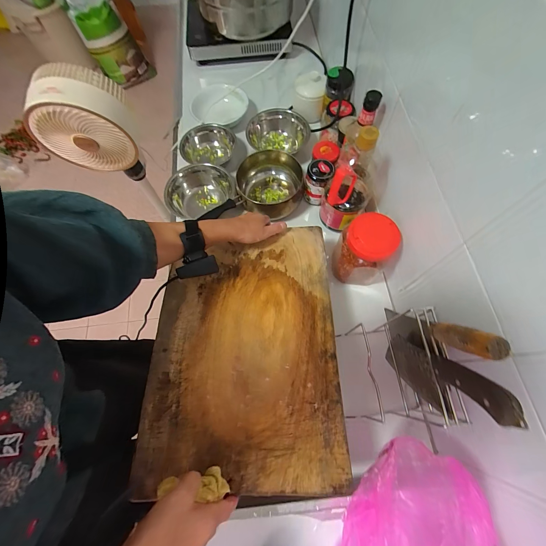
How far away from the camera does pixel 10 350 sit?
25.0 cm

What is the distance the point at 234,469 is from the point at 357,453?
0.796ft

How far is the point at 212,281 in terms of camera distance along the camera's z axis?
531 mm

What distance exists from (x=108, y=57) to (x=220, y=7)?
4.463ft

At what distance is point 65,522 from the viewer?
1.144 ft

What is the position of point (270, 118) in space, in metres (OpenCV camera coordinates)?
(-0.008, -0.435, 0.760)

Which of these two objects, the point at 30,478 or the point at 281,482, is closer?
the point at 30,478

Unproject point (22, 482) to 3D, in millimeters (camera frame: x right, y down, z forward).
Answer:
(-214, 179, 232)

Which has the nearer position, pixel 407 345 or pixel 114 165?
pixel 407 345

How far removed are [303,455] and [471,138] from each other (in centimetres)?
96.1

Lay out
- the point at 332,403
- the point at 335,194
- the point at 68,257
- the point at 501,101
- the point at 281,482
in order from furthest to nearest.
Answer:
the point at 501,101 → the point at 335,194 → the point at 332,403 → the point at 281,482 → the point at 68,257

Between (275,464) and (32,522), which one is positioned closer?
(32,522)

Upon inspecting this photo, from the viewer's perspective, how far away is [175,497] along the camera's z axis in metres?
0.286

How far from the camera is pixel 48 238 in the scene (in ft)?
0.955

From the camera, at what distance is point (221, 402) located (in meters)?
0.429

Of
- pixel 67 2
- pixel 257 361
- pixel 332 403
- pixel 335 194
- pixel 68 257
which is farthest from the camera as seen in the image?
pixel 67 2

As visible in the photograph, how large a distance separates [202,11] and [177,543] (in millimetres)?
1180

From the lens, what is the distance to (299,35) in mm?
825

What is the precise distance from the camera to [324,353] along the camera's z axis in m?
0.452

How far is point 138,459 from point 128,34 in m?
2.210

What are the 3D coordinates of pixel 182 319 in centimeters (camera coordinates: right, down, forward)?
(-16.6, 8.5, 49.4)

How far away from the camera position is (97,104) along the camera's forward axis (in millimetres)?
590

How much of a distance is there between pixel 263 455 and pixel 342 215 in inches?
18.89
